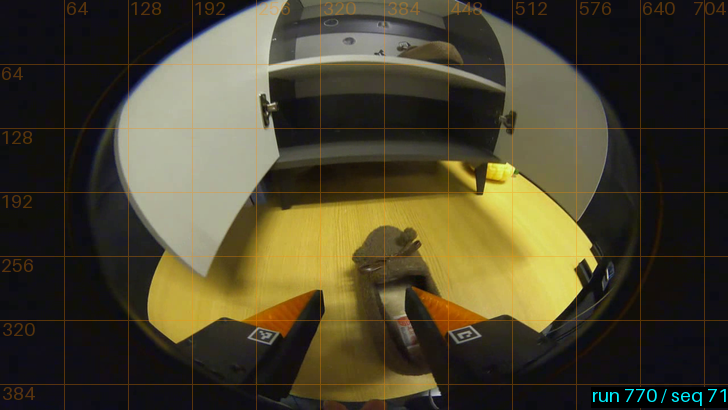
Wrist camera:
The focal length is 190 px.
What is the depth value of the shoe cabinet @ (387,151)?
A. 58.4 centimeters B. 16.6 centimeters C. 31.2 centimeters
C
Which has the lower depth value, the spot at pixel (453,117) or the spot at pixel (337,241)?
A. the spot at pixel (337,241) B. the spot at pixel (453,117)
A
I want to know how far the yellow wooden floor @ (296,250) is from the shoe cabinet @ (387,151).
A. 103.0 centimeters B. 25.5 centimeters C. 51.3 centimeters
B
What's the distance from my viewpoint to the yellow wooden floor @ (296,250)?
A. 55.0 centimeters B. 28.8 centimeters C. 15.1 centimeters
B
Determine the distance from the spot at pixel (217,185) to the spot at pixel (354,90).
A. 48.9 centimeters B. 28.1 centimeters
A
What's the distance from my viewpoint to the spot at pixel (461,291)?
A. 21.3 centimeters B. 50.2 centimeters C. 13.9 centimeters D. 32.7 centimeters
A
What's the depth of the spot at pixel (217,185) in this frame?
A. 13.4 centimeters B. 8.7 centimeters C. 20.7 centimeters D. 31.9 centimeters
A
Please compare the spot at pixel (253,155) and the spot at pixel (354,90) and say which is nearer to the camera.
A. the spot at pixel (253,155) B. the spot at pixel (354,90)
A
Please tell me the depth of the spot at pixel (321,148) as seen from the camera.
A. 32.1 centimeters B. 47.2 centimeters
A
